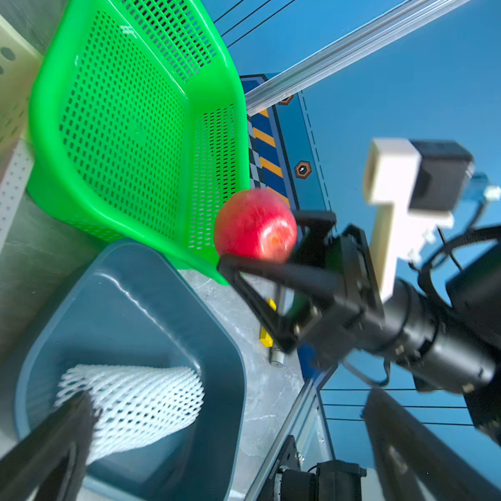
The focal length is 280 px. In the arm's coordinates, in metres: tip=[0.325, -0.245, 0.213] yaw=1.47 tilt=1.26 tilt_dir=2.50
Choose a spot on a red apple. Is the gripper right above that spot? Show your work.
Red apple: at (255, 221)
Where the gripper would land: (27, 406)
Offset right in the picture ≈ 0.055 m
Offset up in the picture ≈ 0.104 m
Picture right, in the arm's axes = (cos(yaw), sin(yaw)) = (cos(1.47), sin(1.47)) = (0.101, 0.995)
Picture up, in the arm's axes = (-sin(yaw), cos(yaw)) = (-0.995, 0.101)
Move = offset right · picture right + offset up · picture up = 0.055 · (0.101, 0.995) + 0.104 · (-0.995, 0.101) = (-0.098, 0.065) m
Target = tip + move = (0.325, -0.245) + (-0.098, 0.065) = (0.227, -0.180) m
Distance to move = √((-0.098)² + 0.065²) = 0.118 m
Lined up (within 0.02 m)? 0.118 ≥ 0.02, so no
